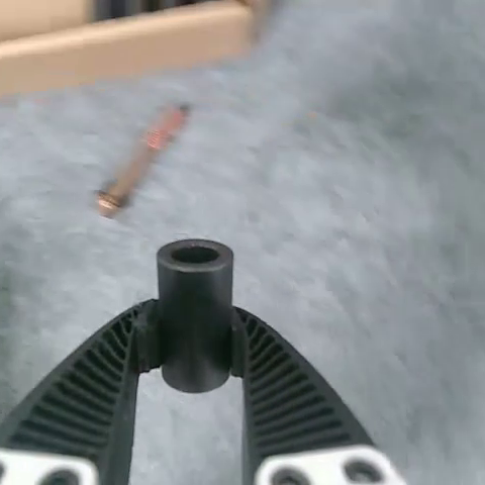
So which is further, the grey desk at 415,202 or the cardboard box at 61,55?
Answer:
the grey desk
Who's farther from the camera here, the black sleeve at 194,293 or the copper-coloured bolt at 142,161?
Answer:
the copper-coloured bolt
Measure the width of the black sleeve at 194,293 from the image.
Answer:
2.0cm
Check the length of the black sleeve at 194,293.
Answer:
4.2cm
